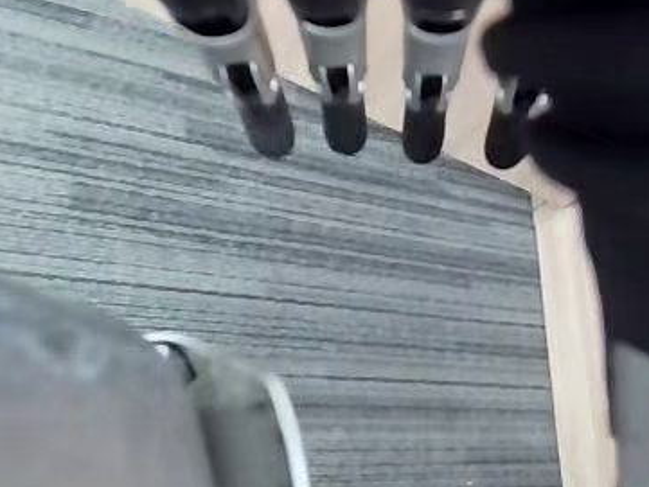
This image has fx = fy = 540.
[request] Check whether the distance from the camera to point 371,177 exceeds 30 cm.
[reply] yes
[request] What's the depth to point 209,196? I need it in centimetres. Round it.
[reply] 47
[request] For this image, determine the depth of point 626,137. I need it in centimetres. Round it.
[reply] 4
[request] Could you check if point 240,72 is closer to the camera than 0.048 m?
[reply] no
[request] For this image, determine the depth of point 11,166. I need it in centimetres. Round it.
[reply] 43
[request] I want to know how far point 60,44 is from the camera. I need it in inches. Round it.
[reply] 19
